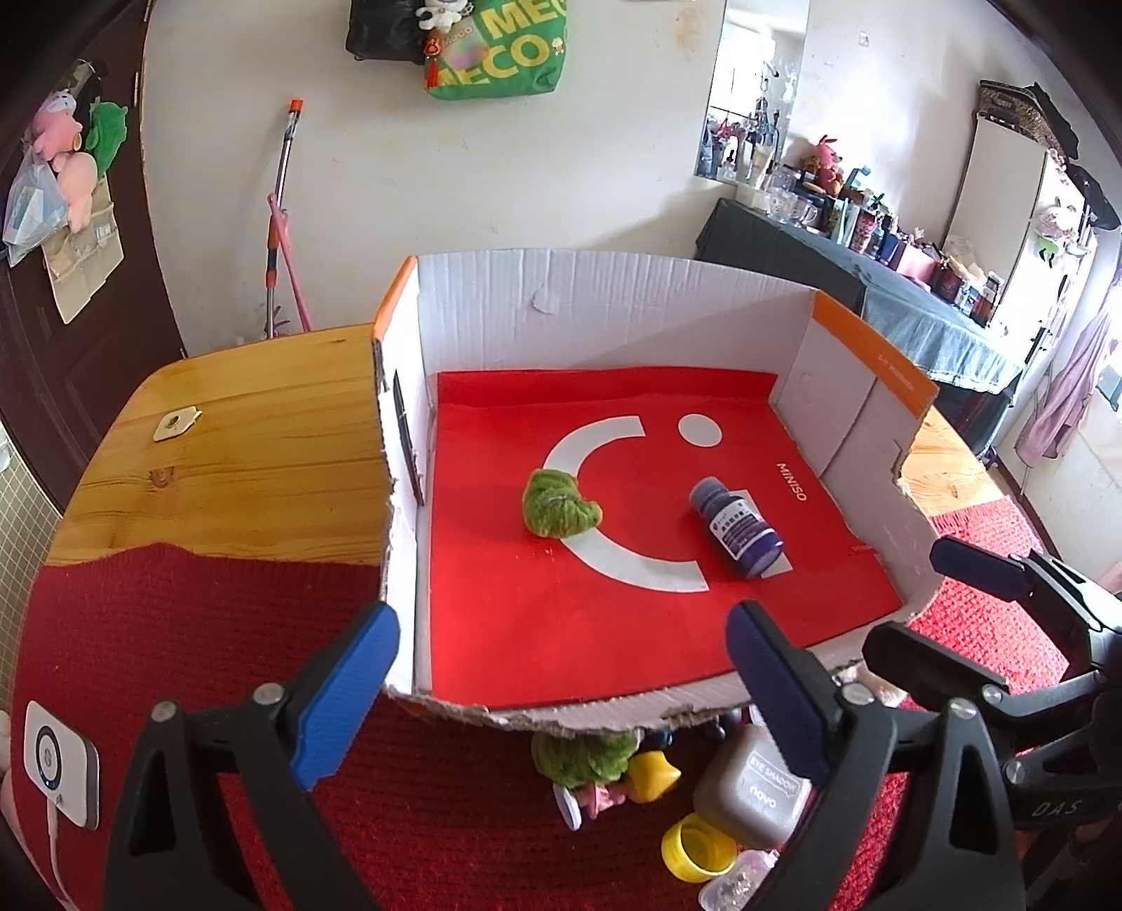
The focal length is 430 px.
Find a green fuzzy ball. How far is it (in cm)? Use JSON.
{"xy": [559, 505], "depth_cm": 20.4}
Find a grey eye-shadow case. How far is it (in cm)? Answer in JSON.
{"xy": [754, 788], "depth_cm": 12.4}
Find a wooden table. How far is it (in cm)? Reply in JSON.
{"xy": [253, 435], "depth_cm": 25.9}
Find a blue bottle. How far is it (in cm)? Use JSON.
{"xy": [737, 526], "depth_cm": 20.4}
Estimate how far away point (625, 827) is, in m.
0.128
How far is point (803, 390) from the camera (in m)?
0.285
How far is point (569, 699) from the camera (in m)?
0.157
